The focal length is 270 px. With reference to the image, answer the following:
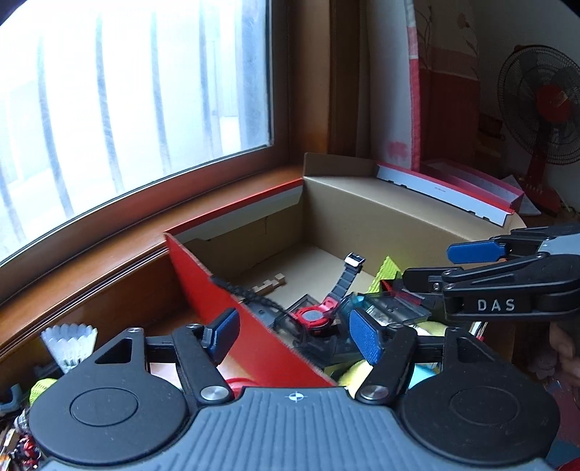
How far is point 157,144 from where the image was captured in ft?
1.564

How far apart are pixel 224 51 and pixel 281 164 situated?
1.017ft

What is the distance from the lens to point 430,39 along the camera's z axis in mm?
469

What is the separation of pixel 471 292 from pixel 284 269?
1.055 ft

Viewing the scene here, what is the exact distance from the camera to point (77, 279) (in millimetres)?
255

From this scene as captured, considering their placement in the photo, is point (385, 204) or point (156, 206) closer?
point (385, 204)

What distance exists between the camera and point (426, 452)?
3.8 centimetres

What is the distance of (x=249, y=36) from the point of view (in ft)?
1.381

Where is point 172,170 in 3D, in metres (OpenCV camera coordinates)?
(-0.265, -0.169, 0.528)

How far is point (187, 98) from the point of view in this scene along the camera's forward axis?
48.4 cm

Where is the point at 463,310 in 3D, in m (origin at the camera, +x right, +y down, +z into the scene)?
(0.094, 0.035, 0.130)

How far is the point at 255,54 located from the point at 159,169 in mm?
309

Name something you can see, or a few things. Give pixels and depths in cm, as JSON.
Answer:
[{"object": "red-and-black watch", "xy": [314, 319], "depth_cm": 29.1}]

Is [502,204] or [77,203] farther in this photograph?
[502,204]

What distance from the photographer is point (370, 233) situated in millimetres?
382

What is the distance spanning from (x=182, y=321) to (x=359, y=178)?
0.414 metres

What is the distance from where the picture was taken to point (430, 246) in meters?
0.316

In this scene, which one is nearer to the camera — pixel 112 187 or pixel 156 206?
pixel 156 206
